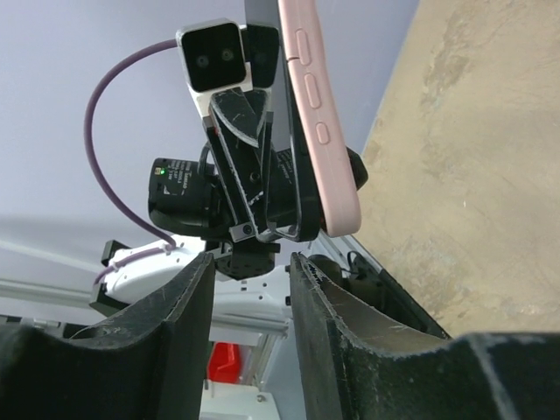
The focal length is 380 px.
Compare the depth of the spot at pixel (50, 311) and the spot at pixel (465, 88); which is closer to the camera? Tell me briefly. Looks like the spot at pixel (465, 88).
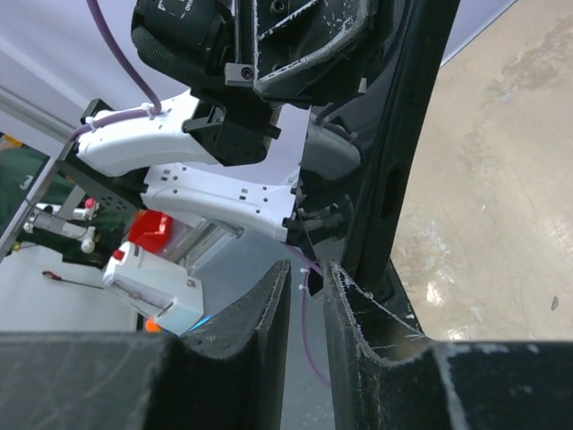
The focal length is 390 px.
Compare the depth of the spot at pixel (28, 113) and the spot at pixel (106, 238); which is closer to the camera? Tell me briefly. Looks like the spot at pixel (28, 113).
